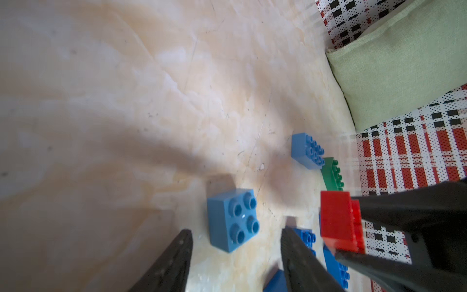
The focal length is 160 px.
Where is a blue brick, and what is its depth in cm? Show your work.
Pixel: (234, 224)
Edge pixels: (209, 223), (256, 218)
Apparent size = sqrt((256 - 209)^2 + (223 - 218)^2) = 47 px
Real size ≈ 3.5 cm
Distance = focal length * real size / apparent size = 160 * 3.5 / 47 = 11.9 cm
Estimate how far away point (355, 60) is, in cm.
41.8
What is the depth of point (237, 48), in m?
0.167
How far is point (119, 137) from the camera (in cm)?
8.5
